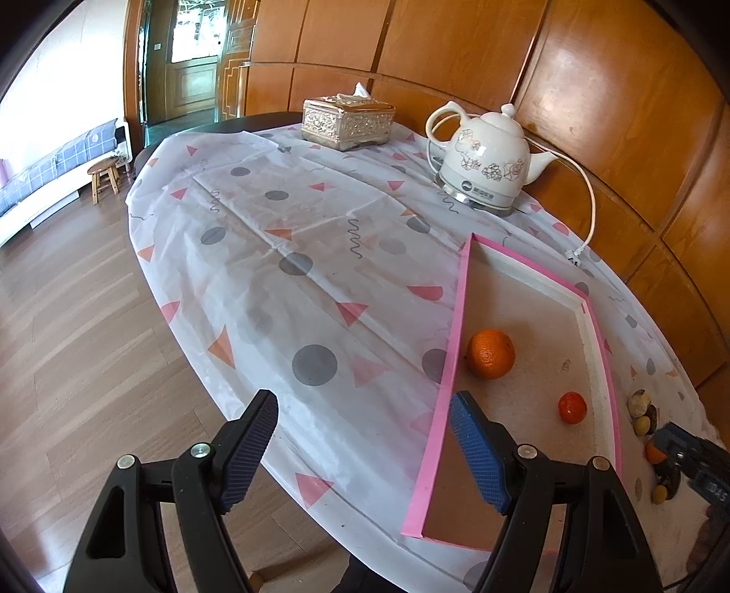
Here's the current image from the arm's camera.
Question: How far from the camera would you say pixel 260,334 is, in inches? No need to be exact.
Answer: 8 inches

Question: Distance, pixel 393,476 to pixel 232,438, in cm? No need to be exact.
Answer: 12 centimetres

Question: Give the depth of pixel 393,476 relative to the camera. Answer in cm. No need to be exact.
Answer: 16 centimetres

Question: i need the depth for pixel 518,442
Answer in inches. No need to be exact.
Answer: 7 inches

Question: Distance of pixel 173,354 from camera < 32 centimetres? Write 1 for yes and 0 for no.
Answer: 0

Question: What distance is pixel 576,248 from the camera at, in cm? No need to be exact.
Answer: 42 centimetres

